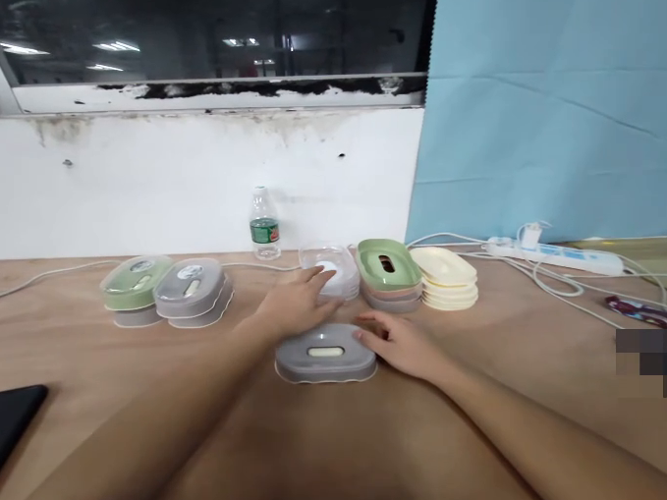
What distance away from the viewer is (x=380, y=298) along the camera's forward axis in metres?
0.54

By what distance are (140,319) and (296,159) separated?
480 millimetres

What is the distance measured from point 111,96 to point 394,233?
28.58 inches

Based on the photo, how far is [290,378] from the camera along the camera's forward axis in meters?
0.44

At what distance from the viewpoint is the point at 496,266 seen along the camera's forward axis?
0.72 meters

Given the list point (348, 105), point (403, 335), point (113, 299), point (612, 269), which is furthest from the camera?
point (612, 269)

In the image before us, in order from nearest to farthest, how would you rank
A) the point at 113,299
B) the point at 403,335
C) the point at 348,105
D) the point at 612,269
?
the point at 403,335
the point at 113,299
the point at 348,105
the point at 612,269

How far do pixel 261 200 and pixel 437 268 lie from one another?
384 mm

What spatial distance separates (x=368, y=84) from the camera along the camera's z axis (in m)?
0.57

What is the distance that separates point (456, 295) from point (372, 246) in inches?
6.72

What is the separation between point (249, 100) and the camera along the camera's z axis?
0.56m

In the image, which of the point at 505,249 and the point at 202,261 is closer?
the point at 202,261

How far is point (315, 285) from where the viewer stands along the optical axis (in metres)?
0.47

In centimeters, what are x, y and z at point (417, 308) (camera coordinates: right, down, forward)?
(13.8, 12.5, 56.6)

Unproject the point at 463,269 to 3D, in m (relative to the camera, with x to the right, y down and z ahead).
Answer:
(0.227, 0.040, 0.591)

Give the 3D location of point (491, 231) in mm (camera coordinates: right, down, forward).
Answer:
(392, -69, 820)

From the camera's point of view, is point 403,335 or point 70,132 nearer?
point 403,335

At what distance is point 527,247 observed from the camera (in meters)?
0.75

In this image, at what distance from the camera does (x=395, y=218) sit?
0.74 meters

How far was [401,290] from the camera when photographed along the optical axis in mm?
534

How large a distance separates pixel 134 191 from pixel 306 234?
398 mm

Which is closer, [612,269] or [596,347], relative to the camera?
[596,347]

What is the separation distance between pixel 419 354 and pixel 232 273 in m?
0.45
